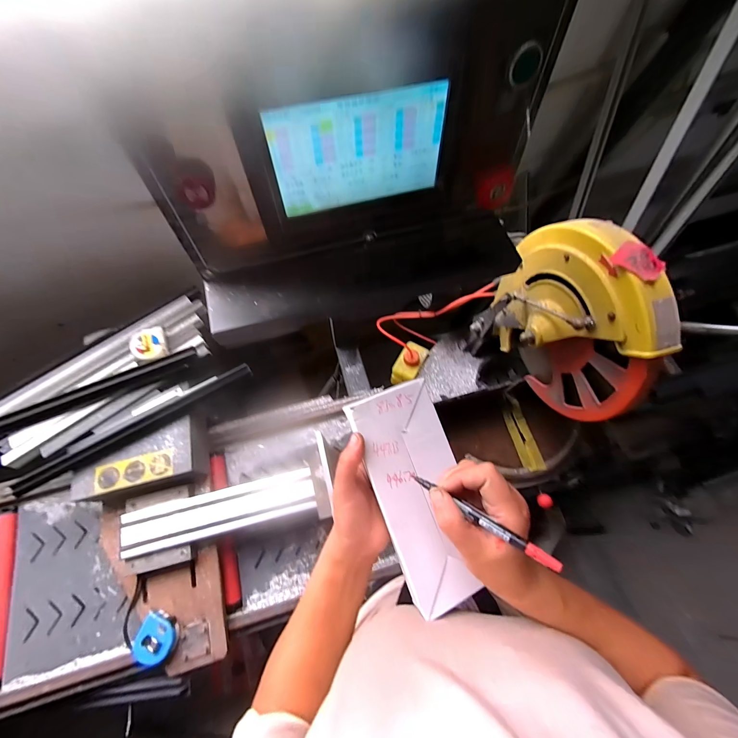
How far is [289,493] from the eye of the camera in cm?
72.0

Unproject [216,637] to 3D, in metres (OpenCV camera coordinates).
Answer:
(-0.277, 0.488, 0.598)

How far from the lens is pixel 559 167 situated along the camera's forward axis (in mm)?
880

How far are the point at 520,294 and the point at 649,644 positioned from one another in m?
0.482

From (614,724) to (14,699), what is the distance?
972 mm

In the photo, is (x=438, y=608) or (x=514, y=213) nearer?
(x=438, y=608)

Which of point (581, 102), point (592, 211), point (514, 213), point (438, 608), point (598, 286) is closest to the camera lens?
point (438, 608)

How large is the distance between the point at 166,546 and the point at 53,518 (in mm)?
309

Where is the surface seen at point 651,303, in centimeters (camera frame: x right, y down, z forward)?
(33.6, -7.8, 39.1)

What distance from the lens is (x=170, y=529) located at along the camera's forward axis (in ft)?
2.021

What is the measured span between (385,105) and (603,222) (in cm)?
35.3

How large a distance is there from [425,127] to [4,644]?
3.596 feet

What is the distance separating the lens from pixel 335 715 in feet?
0.761

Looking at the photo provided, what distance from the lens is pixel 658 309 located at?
39.0 centimetres

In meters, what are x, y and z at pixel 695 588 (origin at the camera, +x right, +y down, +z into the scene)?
(1.203, 0.808, 1.211)

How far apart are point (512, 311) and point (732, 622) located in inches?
60.81

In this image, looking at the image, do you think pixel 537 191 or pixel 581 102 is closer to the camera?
pixel 581 102

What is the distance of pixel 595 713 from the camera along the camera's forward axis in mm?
216

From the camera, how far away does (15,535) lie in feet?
2.256

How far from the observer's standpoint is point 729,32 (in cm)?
55.2

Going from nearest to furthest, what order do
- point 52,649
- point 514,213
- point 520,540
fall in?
point 520,540 < point 52,649 < point 514,213

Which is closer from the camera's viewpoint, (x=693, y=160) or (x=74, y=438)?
(x=74, y=438)

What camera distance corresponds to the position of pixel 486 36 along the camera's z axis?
0.247 metres
